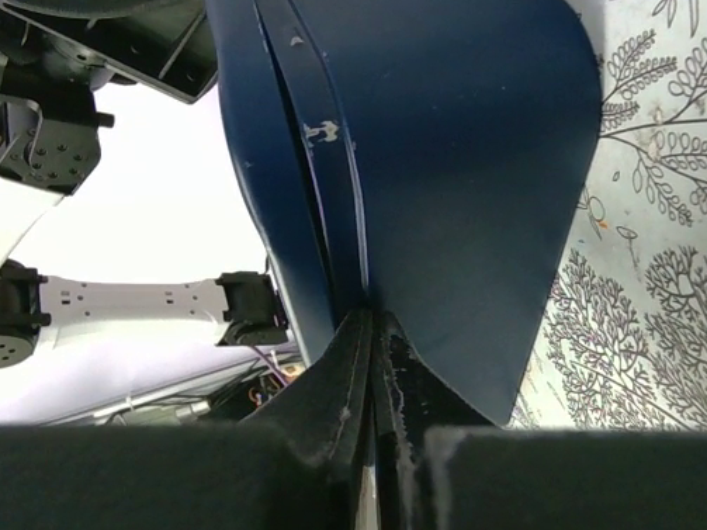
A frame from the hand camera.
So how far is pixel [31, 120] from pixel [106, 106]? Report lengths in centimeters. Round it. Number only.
55

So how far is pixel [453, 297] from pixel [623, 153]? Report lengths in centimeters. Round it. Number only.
5

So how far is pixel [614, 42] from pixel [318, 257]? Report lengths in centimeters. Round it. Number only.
7

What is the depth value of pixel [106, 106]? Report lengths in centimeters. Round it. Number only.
91

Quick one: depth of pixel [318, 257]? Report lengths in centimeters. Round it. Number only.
13

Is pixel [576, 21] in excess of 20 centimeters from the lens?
No.

